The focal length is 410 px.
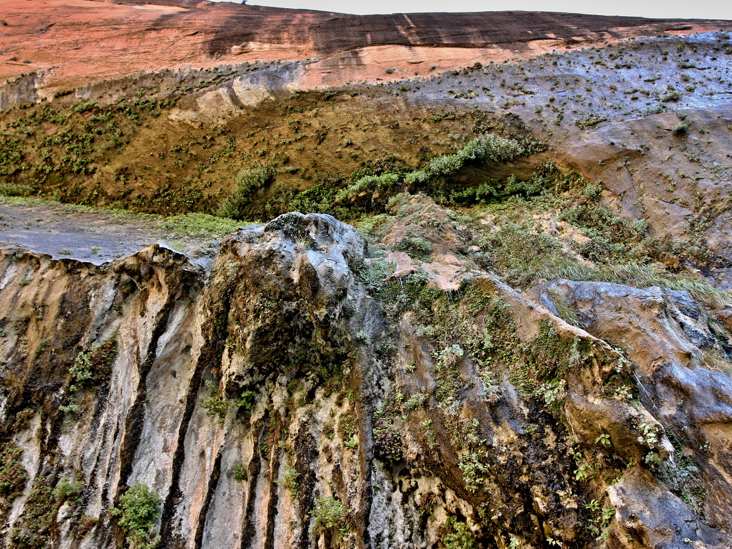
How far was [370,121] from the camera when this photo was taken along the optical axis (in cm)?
1267

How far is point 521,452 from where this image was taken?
4980 mm

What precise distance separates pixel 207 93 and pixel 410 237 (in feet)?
29.2

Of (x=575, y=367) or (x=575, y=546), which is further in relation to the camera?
(x=575, y=367)

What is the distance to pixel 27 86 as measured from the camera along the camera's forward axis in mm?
14358

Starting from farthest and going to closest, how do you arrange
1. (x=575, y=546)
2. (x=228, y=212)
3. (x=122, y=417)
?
(x=228, y=212) → (x=122, y=417) → (x=575, y=546)

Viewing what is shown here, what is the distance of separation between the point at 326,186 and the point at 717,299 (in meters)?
9.39

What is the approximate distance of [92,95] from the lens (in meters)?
13.8

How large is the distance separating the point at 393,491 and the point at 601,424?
2781mm

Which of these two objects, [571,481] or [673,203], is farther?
[673,203]

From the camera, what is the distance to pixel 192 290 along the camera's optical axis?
23.3ft

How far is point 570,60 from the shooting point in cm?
1383

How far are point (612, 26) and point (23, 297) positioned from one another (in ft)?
64.3

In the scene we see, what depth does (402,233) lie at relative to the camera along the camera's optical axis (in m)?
9.18

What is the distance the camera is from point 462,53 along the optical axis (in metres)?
14.6

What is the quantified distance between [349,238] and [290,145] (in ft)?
18.8

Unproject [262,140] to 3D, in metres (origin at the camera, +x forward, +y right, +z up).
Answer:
(12.75, -3.15, 4.09)

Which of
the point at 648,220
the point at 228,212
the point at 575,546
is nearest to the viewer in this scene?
the point at 575,546

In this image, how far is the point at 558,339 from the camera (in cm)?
544

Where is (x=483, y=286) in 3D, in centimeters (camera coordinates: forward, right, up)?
(661, 189, -19)

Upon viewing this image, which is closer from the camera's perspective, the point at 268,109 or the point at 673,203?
the point at 673,203

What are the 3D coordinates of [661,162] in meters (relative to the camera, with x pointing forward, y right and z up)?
(10.24, 7.48, 2.83)

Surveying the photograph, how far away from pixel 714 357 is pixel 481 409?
11.7 feet
